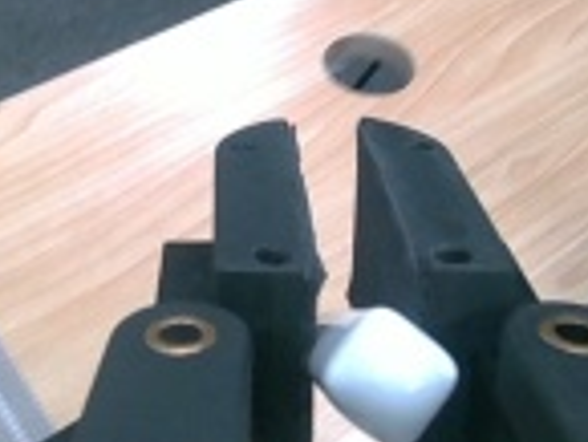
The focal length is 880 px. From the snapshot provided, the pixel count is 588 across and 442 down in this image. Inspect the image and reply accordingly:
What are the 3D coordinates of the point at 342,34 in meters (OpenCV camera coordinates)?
(0.027, -0.106, 0.494)

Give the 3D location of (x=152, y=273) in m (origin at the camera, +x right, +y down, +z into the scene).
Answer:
(-0.062, 0.022, 0.381)

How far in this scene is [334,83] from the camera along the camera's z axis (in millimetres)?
468

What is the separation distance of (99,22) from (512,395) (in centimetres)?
139.3

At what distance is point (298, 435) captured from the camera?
8.1cm

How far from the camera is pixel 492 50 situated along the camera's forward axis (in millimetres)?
495

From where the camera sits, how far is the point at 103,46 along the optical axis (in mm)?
1348

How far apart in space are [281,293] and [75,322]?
30.1cm

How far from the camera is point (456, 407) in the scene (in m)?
0.08

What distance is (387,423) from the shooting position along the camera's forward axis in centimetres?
8.0

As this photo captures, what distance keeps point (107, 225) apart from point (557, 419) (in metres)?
0.35

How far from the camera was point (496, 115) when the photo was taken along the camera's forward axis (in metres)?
0.46

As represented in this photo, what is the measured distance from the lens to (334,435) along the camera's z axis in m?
0.34

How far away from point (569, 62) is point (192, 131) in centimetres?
21.7

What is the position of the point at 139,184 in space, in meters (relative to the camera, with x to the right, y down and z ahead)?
(-0.073, -0.018, 0.412)

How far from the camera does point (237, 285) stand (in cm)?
7.8
